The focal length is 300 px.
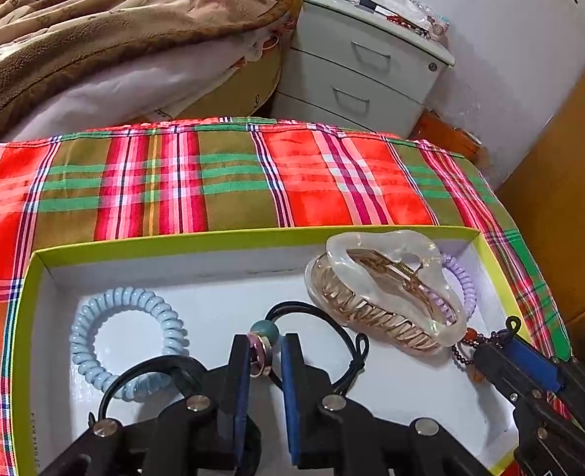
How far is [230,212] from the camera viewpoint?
0.574 ft

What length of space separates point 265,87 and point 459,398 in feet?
2.572

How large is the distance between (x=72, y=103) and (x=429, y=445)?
16.39 inches

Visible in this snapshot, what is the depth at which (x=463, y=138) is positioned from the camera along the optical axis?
94.1 cm

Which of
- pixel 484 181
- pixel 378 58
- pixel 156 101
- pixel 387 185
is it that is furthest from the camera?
pixel 378 58

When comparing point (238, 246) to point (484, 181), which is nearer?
point (238, 246)

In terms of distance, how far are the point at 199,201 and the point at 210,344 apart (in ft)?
0.283

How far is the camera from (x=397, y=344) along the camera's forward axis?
155mm

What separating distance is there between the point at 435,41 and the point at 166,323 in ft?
3.046

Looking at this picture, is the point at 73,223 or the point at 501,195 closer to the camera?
the point at 73,223

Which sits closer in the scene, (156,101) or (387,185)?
(387,185)

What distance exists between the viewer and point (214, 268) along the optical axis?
0.473 feet

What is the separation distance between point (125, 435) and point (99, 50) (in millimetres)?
437

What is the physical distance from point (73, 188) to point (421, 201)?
263 mm

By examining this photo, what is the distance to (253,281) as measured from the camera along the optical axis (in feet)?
0.510

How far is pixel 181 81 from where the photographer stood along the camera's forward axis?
399 mm

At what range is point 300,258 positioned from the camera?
161 mm

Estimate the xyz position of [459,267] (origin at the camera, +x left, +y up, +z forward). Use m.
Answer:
(-0.128, -0.020, 0.206)

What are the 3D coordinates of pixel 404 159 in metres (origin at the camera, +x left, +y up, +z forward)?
(-0.112, 0.079, 0.281)

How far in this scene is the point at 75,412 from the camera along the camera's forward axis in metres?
0.090

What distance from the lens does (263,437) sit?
4.36 inches

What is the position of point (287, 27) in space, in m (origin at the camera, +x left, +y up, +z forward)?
(-0.002, 0.571, 0.682)

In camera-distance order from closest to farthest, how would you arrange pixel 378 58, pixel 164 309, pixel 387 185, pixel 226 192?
pixel 164 309 → pixel 226 192 → pixel 387 185 → pixel 378 58
